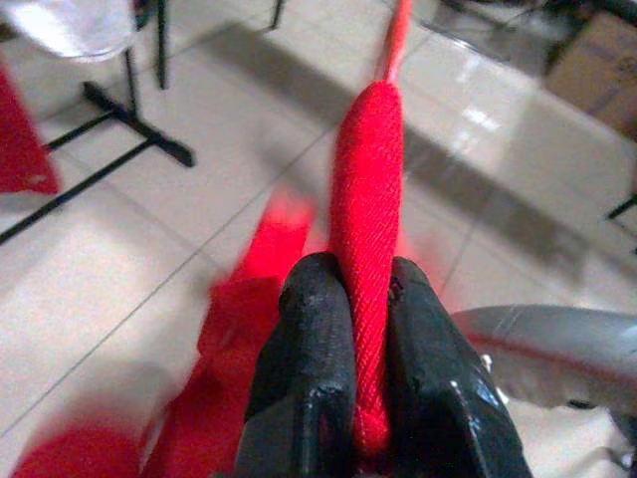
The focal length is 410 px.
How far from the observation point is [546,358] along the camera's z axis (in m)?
0.370

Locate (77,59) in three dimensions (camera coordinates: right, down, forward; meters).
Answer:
(-0.436, -0.327, 0.715)

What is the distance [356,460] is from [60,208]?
1.017 metres

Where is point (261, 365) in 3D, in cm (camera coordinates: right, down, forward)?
(-0.9, 1.9, 6.1)

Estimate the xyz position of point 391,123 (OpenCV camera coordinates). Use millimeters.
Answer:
(15, -25, 84)

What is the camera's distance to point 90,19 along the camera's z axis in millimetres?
682

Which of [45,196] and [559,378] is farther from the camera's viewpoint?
[45,196]

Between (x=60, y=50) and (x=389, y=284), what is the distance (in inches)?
33.45

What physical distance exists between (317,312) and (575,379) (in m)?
0.383

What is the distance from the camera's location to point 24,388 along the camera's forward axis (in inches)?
28.38

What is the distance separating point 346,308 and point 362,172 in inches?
1.04

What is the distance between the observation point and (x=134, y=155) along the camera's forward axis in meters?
1.005

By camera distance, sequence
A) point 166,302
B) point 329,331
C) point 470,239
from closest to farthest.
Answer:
point 329,331 → point 166,302 → point 470,239

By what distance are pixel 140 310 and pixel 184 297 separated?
9.0 centimetres

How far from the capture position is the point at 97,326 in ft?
2.627

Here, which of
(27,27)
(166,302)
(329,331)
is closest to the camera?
(329,331)

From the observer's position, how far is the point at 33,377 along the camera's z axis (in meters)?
0.732

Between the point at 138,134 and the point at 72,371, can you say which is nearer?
the point at 72,371

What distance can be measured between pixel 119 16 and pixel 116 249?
0.461 meters

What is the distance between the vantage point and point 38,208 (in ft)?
2.833

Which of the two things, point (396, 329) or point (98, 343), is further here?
point (98, 343)

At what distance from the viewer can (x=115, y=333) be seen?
802 millimetres

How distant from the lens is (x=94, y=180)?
0.933m
